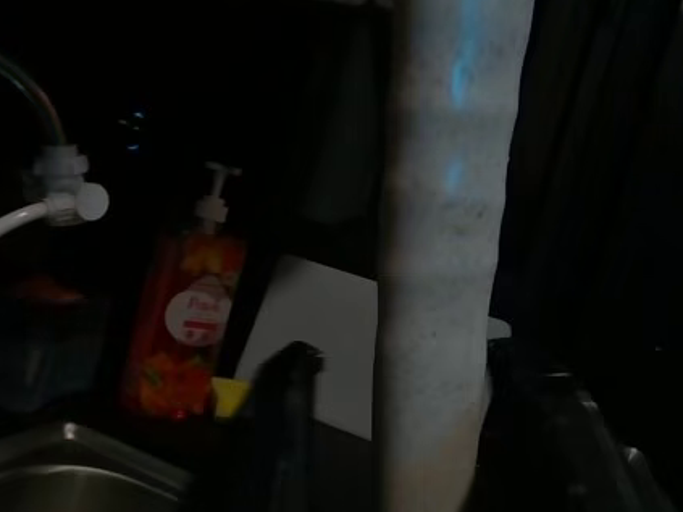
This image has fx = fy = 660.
### Between the surface at (593, 92) and the surface at (636, 496), what's the distance (inches)?
Roughly 28.6 inches

### what is distance of the surface at (593, 92) to the camera
Measure in inches.
Roughly 28.2 inches

### How far is the surface at (517, 357) from me, looking through this camera (inches)?
Roughly 3.4 inches

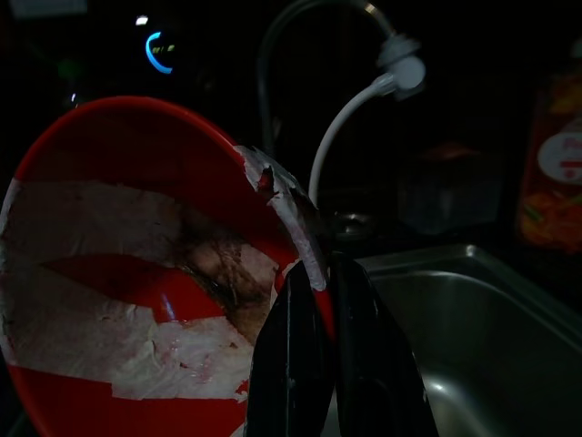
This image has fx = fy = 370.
### Between the surface at (250, 417) and the surface at (99, 320), what's the distance (inches)?
Roughly 4.7 inches

### what is distance of the surface at (31, 318) to the camera
Measure in inches.
Roughly 5.3 inches

### How far is the surface at (250, 417) from me, looking through this camera (inches)?
Roughly 2.5 inches

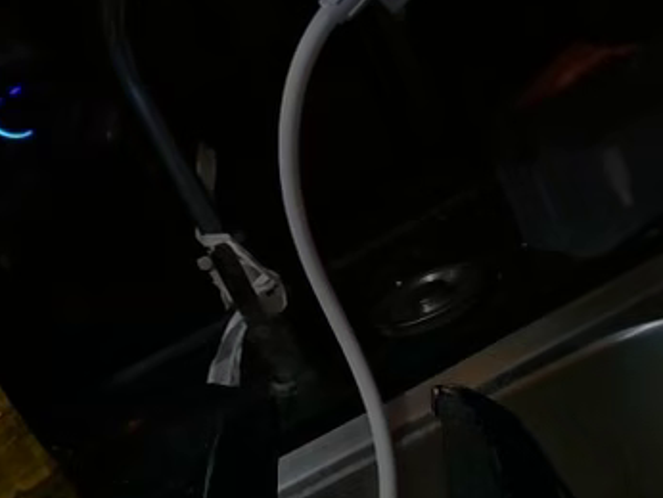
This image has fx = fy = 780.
### Between the surface at (6, 140) and the surface at (627, 184), what's the distance (inches)?
Roughly 15.0 inches

### what is distance of the surface at (299, 96) to the camera
Measure in inches.
Roughly 14.7 inches

### How far is the surface at (6, 140) from me, looking through this camera (inches)?
Roughly 19.2 inches

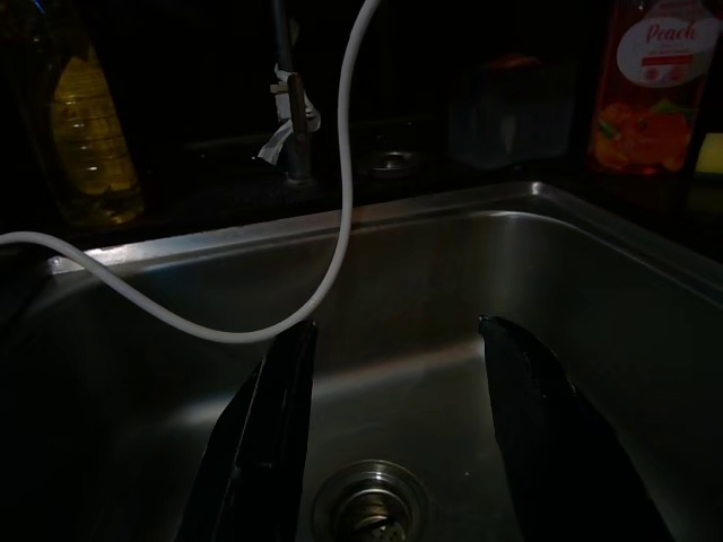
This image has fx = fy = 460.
### Between the surface at (400, 434) and the surface at (623, 150), what's the distance (inches)?
Roughly 13.7 inches

### what is distance of the surface at (623, 150) to the camera
Measure in inches.
Roughly 16.9 inches

### How far is the surface at (227, 253) from me, looking through this camera (inches)?
Roughly 17.1 inches

